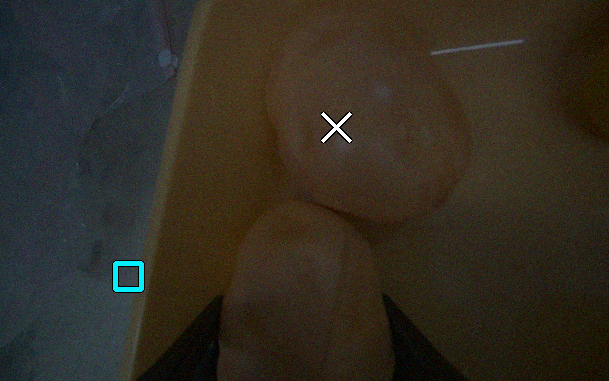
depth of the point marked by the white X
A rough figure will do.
69 mm
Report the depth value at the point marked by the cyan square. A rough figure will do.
194 mm
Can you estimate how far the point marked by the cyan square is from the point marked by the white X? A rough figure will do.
228 mm
